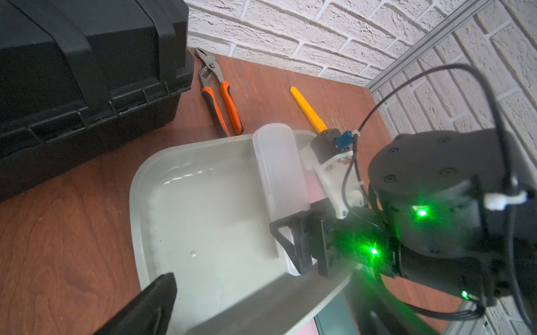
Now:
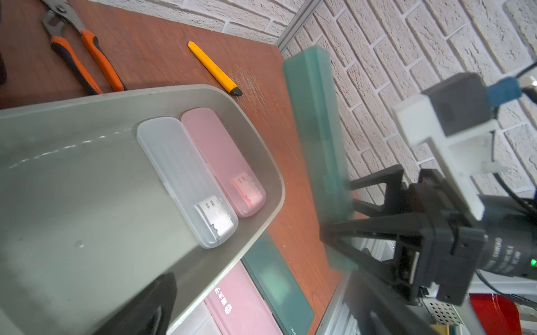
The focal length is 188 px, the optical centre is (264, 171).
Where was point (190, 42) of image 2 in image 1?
[292, 87]
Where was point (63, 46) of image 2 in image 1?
[210, 94]
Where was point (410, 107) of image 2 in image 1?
moved
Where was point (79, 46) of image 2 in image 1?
[217, 92]
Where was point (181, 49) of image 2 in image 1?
[285, 93]
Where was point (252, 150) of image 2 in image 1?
hidden
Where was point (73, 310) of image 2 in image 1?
[181, 308]
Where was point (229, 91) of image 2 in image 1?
[319, 133]
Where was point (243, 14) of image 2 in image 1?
[342, 61]
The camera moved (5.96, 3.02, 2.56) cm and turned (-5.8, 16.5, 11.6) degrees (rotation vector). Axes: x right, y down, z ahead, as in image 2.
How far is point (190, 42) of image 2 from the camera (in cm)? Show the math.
Match in image 1: (292, 87)
Lens distortion: small, but non-square pixels can throw off triangulation
Estimated depth ≈ 44.1 cm
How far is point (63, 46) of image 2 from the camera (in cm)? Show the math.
Match in image 1: (210, 94)
Lens distortion: small, but non-square pixels can throw off triangulation
Estimated depth ≈ 26.6 cm
